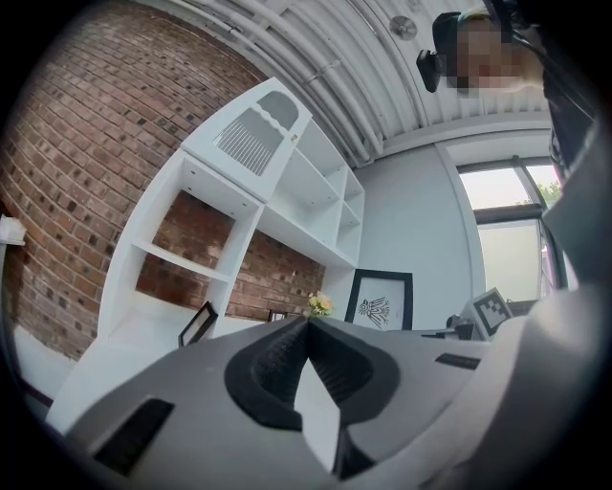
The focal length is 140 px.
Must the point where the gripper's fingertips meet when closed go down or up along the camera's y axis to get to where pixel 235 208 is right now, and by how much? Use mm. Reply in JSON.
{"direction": "up", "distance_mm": 177}

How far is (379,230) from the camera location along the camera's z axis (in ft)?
4.064

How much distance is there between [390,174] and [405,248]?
87.9 centimetres

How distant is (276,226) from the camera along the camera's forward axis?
0.581 meters

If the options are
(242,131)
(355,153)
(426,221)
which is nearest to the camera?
(242,131)

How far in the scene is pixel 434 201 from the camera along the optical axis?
38.41 inches

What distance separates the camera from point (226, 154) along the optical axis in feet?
1.108

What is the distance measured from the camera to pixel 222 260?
0.465m

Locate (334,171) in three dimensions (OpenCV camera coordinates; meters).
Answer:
(0.208, -0.499, 0.941)

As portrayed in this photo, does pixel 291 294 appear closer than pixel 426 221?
Yes

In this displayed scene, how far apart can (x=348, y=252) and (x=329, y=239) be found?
28.3 centimetres

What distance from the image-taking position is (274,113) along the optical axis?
18.52 inches

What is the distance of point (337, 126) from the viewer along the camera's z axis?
1189 mm

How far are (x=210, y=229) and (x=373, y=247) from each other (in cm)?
121.1

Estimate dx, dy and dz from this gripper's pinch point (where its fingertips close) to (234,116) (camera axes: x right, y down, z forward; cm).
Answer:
(-23.3, -46.4, 24.1)

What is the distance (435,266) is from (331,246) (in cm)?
84.3

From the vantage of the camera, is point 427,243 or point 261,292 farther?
point 427,243

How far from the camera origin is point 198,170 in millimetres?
315

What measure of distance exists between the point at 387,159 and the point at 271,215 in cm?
174.5

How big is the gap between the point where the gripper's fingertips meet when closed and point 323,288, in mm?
898

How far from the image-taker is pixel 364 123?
102.6 cm

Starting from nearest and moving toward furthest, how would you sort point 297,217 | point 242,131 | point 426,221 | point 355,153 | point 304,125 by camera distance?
1. point 242,131
2. point 304,125
3. point 297,217
4. point 426,221
5. point 355,153

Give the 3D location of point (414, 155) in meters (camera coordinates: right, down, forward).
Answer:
(1.230, -0.980, 1.239)

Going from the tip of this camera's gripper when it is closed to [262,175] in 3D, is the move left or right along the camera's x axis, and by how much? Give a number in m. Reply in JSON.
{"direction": "left", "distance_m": 0.140}

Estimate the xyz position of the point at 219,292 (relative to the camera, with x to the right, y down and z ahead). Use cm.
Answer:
(-24.0, 14.0, 36.4)

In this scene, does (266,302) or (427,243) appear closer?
(266,302)

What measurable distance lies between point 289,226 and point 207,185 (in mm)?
315
